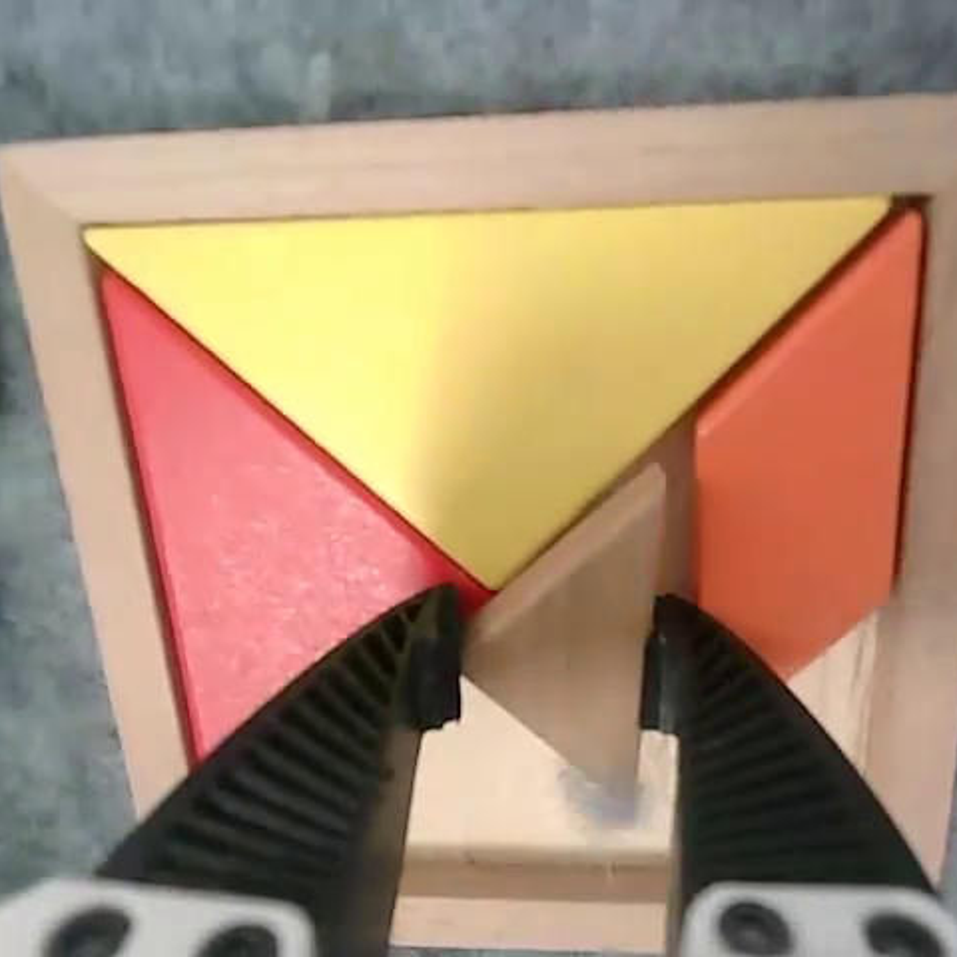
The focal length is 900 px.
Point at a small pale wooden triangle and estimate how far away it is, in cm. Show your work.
Position in the image: (559, 638)
Endpoints: (484, 609), (648, 627)
Apparent size = √((648 − 484)² + (627 − 609)²) = 165 px
Physical size ≈ 2.2 cm
Distance from the camera = focal length × physical size / apparent size = 900 × 2.2 / 165 = 12.0 cm
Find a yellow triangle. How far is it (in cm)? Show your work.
Position in the image: (483, 363)
Endpoints: (486, 214), (500, 585)
Apparent size = √((500 − 486)² + (585 − 214)²) = 371 px
Physical size ≈ 5.0 cm
Distance from the camera = focal length × physical size / apparent size = 900 × 5.0 / 371 = 12.1 cm
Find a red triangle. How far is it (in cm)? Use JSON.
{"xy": [284, 557], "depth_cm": 12.9}
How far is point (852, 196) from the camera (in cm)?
10.4
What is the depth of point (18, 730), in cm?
15.4
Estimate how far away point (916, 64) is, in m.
0.107
